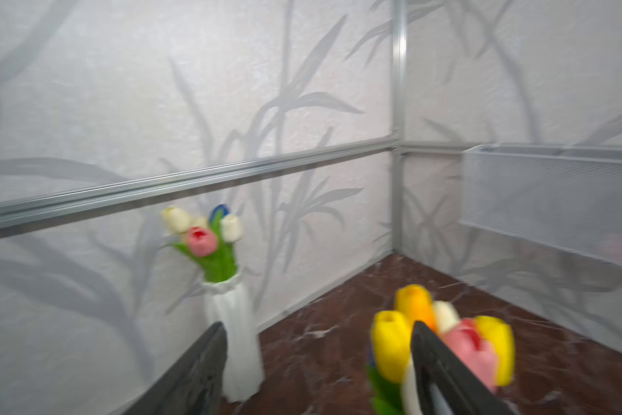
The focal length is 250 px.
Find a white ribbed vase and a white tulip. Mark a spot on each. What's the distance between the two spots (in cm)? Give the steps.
White ribbed vase: pixel (225, 297), depth ≈ 41.1 cm
White tulip: pixel (230, 222), depth ≈ 39.9 cm
Gap in the image plane ≈ 11.9 cm
Depth gap = 41.1 - 39.9 = 1.2 cm
Straight-line distance = sqrt(gap in the image plane^2 + depth gap^2) = sqrt(11.9^2 + 1.2^2) = 12.0 cm
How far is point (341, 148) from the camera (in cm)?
68.4
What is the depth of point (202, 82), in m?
0.484
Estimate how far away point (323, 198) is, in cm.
72.7
